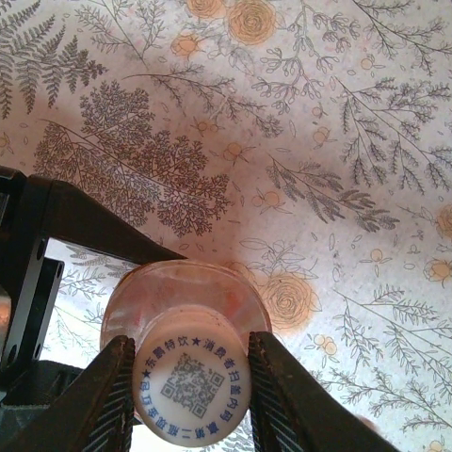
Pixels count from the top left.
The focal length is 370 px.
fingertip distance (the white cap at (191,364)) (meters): 0.007
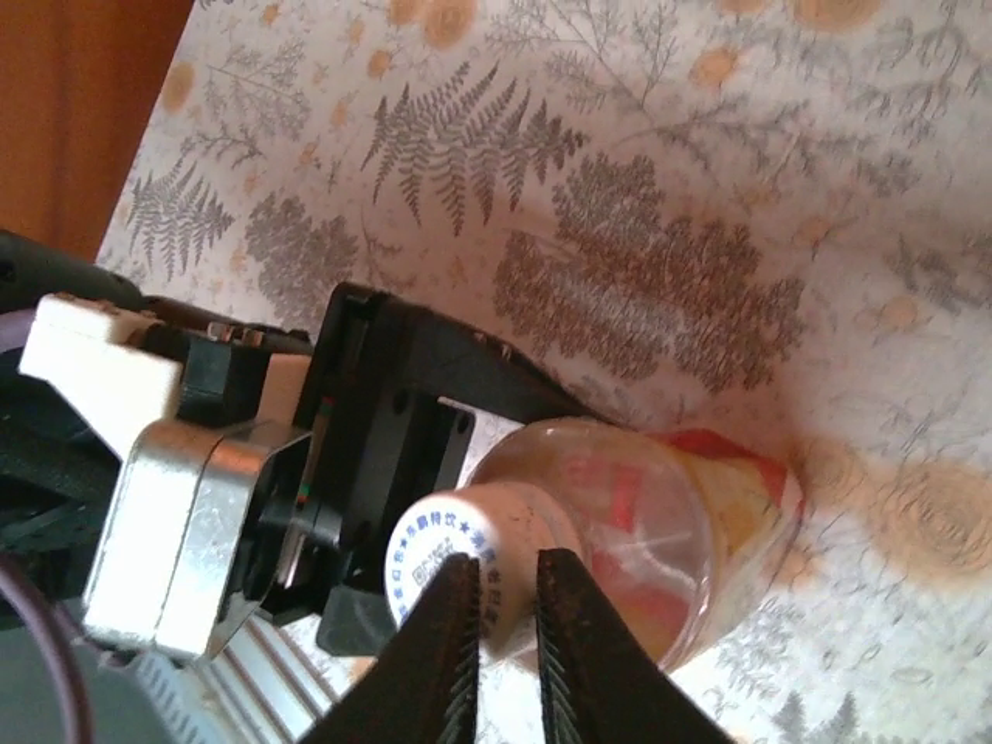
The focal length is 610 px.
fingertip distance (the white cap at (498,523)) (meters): 0.009
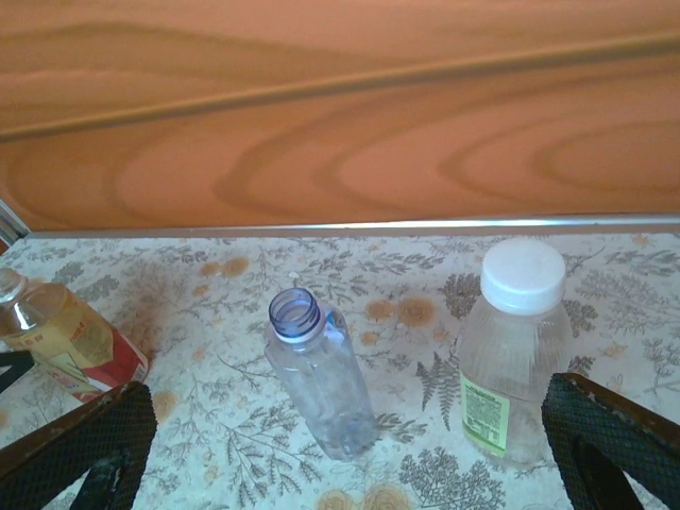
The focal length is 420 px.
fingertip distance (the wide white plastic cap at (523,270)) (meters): 0.140
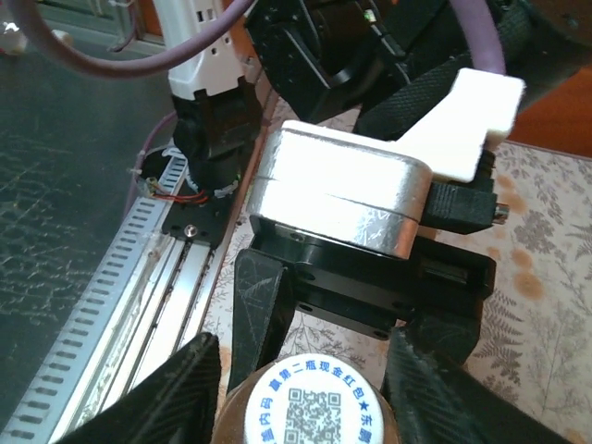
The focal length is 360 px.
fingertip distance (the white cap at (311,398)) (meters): 0.024
